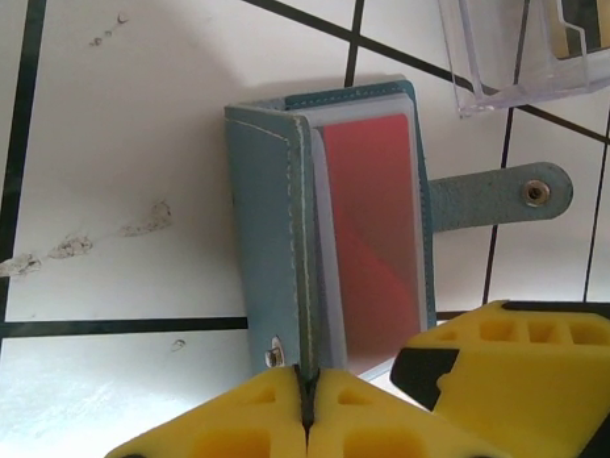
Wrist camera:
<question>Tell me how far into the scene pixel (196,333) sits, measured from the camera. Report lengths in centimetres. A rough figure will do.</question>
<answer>16 cm</answer>
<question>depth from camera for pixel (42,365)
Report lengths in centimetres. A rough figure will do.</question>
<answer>13 cm</answer>
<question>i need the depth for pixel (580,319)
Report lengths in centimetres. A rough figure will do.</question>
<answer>14 cm</answer>
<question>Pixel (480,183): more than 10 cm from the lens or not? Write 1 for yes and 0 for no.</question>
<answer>1</answer>
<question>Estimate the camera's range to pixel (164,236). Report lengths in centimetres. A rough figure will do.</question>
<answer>15 cm</answer>
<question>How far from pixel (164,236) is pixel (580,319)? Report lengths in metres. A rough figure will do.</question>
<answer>0.12 m</answer>
